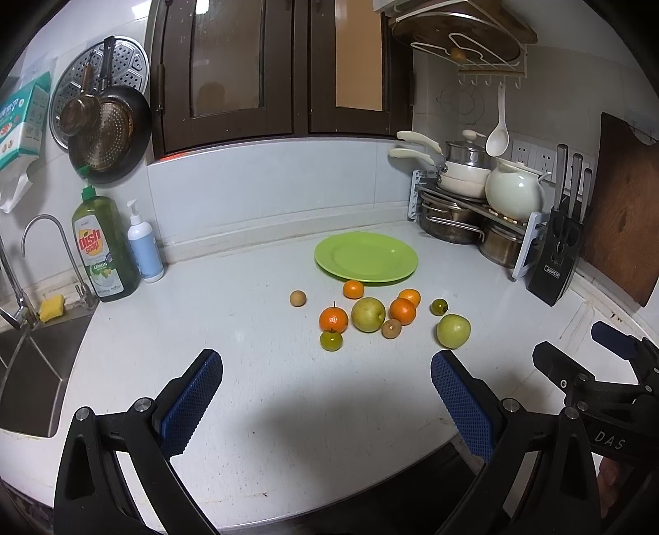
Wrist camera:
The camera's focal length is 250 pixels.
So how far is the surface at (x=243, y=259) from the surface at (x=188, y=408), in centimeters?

50.5 cm.

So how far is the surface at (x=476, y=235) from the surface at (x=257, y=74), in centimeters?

73.5 cm.

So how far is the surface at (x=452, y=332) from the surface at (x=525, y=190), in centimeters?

37.6 cm.

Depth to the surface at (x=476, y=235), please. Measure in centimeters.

62.0 cm.

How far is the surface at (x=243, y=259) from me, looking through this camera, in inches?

21.6 in.

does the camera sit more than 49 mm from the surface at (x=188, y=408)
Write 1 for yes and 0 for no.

1

